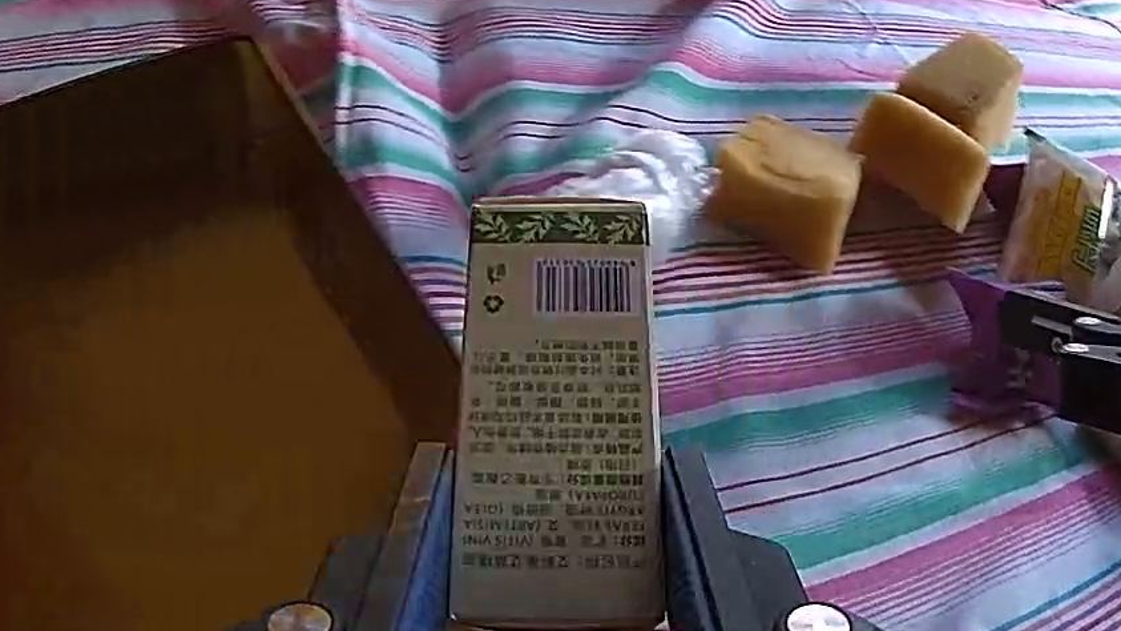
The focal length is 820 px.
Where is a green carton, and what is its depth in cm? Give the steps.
Location: (557, 408)
Endpoints: (459, 413), (659, 415)
Apparent size = sqrt((659 - 459)^2 + (415 - 413)^2) = 200 px
True size ≈ 2.8 cm
Distance from the camera = focal length * true size / apparent size = 820 * 2.8 / 200 = 11.5 cm
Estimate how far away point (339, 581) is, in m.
0.08
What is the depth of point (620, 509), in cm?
10.6
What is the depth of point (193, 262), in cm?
28.1
